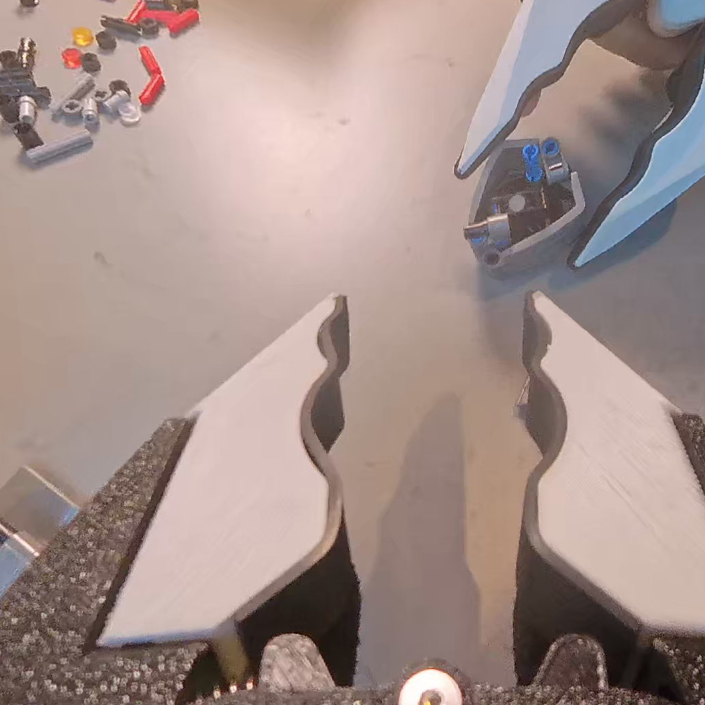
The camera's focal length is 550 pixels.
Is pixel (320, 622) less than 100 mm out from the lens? Yes.
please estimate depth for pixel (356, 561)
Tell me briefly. Somewhere near 170 mm.
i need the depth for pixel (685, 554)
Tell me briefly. Close to 64 mm.
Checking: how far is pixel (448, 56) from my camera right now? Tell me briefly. Approximately 271 mm.
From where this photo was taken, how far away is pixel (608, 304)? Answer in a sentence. Pixel (608, 304) sits about 208 mm away.
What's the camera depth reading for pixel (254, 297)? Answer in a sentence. That's 212 mm.
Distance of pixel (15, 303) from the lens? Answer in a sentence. The depth is 213 mm.
